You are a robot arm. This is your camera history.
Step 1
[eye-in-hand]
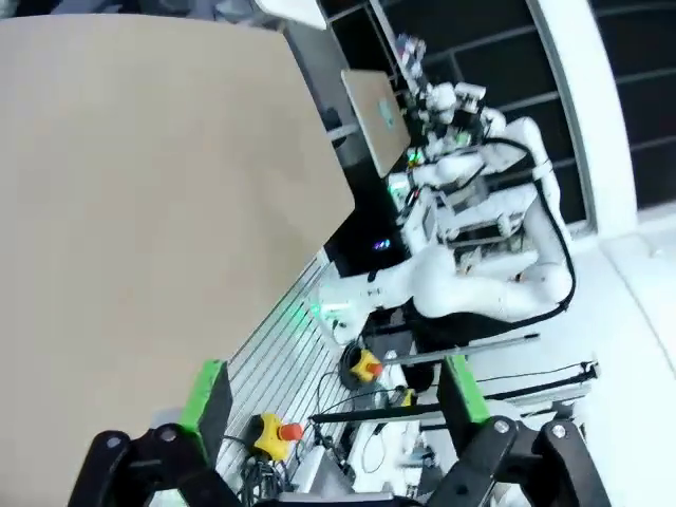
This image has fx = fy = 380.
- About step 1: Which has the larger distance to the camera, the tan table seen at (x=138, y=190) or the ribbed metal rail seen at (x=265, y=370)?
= ribbed metal rail
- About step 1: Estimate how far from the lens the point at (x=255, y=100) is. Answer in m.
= 0.793
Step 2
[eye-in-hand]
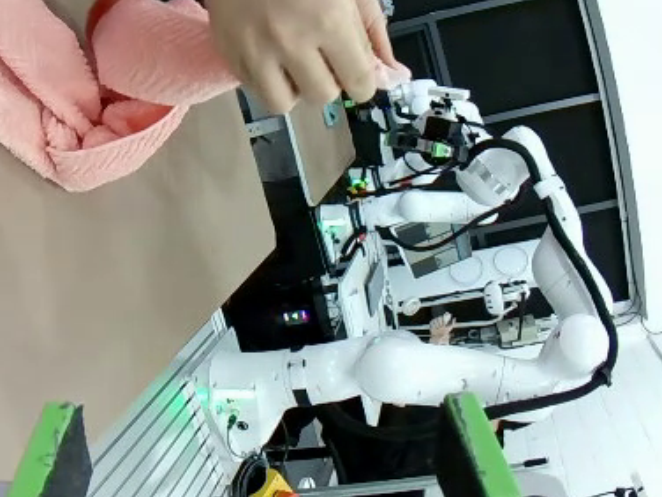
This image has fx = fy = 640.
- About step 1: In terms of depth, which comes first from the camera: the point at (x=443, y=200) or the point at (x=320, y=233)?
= point at (x=320, y=233)
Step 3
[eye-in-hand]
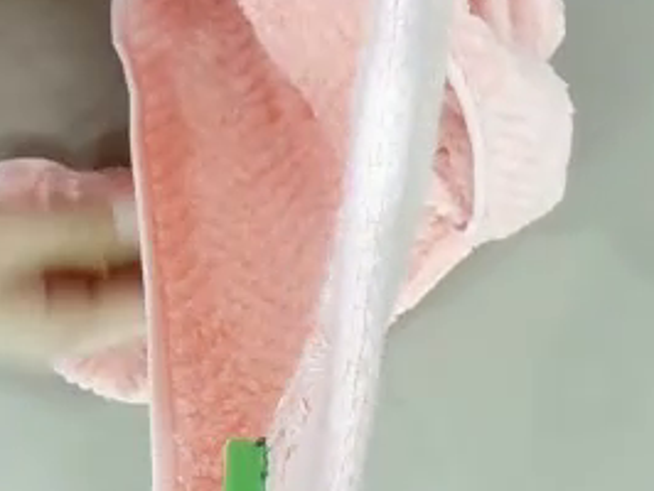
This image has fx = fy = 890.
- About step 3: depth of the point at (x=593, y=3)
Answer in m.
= 0.427
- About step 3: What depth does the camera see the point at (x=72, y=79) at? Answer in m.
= 0.493
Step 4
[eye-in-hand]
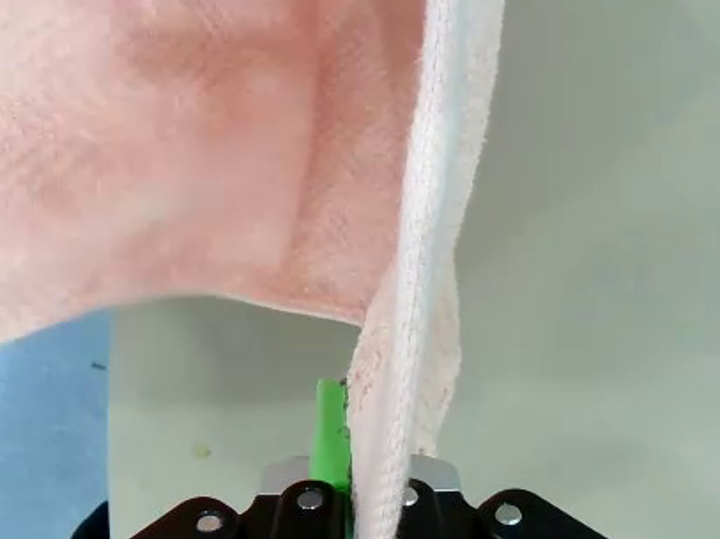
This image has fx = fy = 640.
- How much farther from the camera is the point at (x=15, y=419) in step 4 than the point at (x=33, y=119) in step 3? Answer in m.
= 1.270
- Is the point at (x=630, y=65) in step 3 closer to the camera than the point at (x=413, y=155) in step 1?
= yes
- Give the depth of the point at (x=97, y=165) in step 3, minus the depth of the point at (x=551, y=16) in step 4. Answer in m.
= 0.079
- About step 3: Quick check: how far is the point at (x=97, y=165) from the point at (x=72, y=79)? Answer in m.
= 0.053
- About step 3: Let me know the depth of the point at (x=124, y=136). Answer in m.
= 0.487
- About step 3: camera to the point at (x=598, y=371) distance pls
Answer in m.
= 0.444
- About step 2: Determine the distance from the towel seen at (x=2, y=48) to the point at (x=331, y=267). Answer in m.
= 1.737
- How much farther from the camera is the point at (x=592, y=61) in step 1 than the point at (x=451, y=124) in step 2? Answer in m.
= 2.126
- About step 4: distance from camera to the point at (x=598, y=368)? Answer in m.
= 0.440
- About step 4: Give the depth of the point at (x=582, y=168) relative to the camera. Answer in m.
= 0.424
